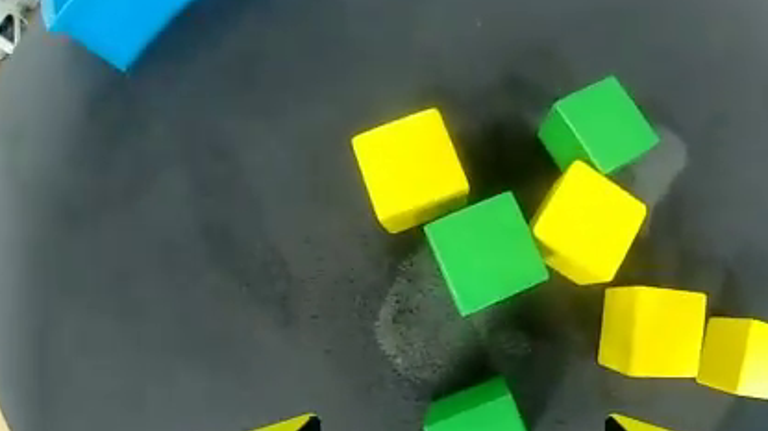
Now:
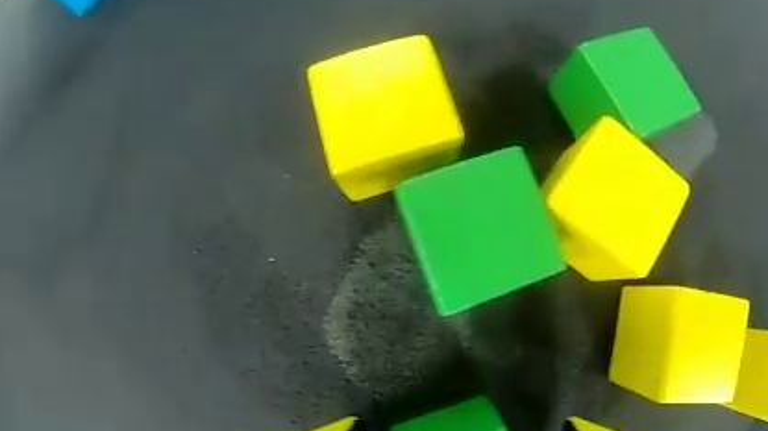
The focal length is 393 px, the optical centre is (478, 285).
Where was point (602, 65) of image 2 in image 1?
[573, 118]
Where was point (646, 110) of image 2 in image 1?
[610, 150]
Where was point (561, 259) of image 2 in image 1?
[546, 271]
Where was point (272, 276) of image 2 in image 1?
[332, 293]
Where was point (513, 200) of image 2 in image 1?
[507, 231]
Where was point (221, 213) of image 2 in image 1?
[285, 246]
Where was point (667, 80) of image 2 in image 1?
[628, 121]
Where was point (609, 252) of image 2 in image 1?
[581, 265]
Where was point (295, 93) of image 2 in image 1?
[336, 149]
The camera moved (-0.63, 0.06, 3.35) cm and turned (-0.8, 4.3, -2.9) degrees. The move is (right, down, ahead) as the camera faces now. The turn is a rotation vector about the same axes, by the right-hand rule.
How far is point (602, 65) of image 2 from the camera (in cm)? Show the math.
Match in image 1: (573, 118)
Lens distortion: too large to triangulate
Estimated depth ~ 8.4 cm
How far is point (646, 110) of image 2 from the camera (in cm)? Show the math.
Match in image 1: (610, 150)
Lens distortion: too large to triangulate
Estimated depth ~ 8.5 cm
